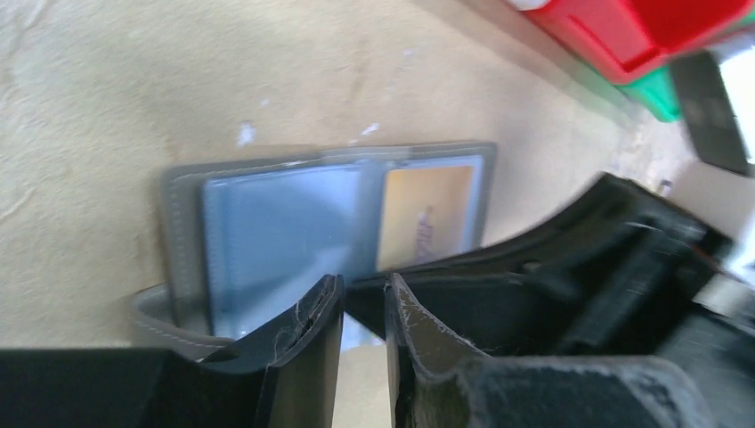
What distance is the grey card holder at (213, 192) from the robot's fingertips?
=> 6.3 cm
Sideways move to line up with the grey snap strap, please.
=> 6.7 cm left
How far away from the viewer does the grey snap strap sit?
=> 12.5 cm
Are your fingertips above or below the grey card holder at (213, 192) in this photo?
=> below
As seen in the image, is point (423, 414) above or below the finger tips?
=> below
